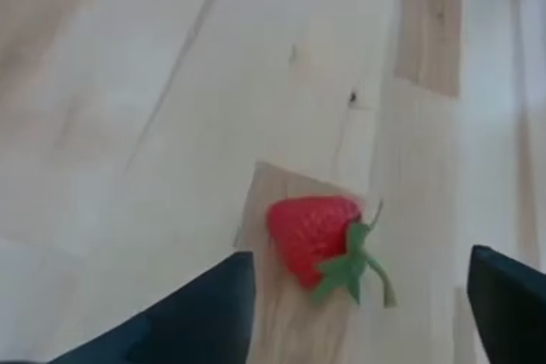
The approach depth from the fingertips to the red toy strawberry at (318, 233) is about 45 mm.
